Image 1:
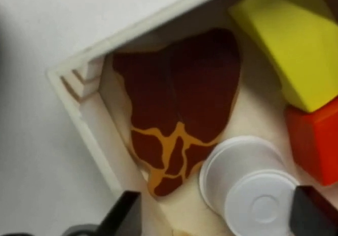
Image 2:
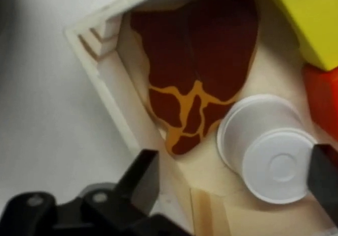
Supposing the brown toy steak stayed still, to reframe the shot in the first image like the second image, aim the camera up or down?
down
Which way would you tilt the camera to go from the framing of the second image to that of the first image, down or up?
up
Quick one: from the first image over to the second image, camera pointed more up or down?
down
